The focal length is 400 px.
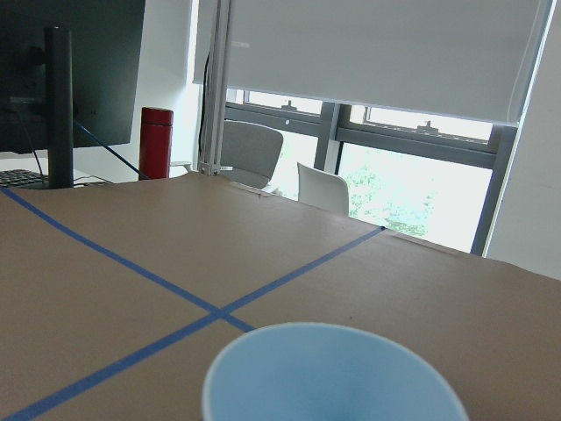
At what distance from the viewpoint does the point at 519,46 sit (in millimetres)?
1244

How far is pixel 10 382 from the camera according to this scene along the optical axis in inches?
9.81

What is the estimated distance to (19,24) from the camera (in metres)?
0.610

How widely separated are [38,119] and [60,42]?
137 mm

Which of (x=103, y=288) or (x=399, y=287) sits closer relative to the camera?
(x=103, y=288)

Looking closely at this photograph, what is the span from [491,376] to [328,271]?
22.0cm

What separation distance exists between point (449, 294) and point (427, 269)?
0.076 metres

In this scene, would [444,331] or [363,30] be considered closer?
[444,331]

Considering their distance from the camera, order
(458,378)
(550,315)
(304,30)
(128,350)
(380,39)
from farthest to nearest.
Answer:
(304,30) > (380,39) > (550,315) > (458,378) > (128,350)

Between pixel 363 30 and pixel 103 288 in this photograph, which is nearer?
pixel 103 288

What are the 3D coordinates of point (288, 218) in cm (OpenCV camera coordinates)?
(1.5, 1.8, 73.6)

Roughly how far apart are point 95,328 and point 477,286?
48.3 cm

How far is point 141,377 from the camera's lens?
274mm

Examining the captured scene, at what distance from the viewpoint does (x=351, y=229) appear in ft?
2.394

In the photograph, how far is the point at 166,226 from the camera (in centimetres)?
58.6

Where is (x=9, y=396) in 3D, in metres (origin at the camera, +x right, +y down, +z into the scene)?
(-0.161, 0.112, 0.239)

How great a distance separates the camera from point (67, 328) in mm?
314

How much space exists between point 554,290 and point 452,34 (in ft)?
3.243

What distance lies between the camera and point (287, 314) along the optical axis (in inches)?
15.63

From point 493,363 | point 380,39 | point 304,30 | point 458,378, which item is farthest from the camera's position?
point 304,30

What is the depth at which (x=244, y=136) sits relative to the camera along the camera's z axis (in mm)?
2098

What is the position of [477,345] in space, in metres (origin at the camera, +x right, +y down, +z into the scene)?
(0.196, 0.136, 0.403)

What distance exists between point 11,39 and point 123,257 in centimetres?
41.1
